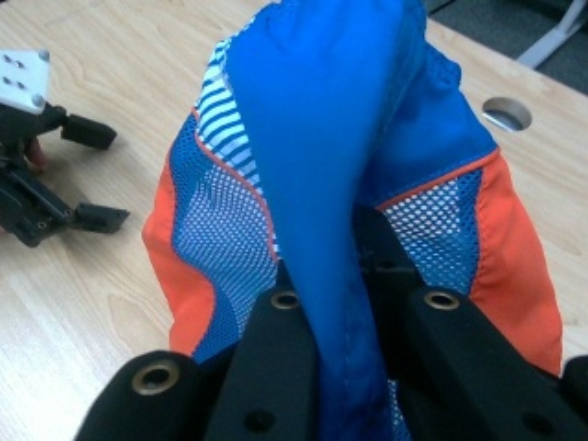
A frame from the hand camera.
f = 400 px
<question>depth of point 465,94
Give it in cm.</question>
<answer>I'd estimate 41.8 centimeters.</answer>
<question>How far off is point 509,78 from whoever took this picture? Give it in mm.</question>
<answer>Somewhere near 432 millimeters.</answer>
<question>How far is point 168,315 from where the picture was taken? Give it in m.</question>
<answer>Point 168,315 sits about 0.292 meters away.</answer>
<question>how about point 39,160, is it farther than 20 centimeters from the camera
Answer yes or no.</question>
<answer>yes</answer>
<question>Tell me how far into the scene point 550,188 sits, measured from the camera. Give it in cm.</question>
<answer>Point 550,188 sits about 35.5 centimeters away.</answer>
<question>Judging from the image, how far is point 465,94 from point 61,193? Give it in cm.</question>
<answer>40.5 centimeters or so.</answer>
